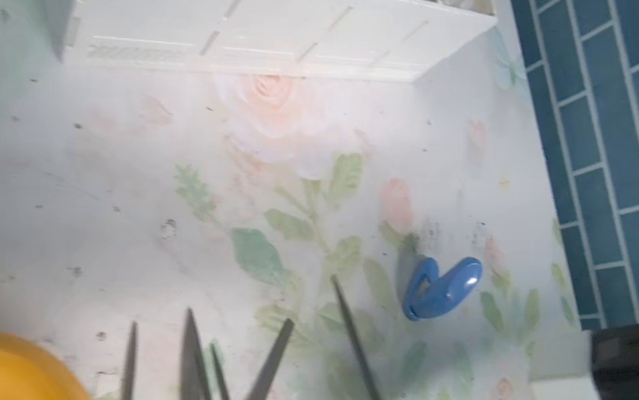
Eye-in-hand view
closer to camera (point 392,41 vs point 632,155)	point 392,41
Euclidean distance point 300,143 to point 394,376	20 cm
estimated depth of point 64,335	21 cm
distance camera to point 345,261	35 cm
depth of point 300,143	35 cm
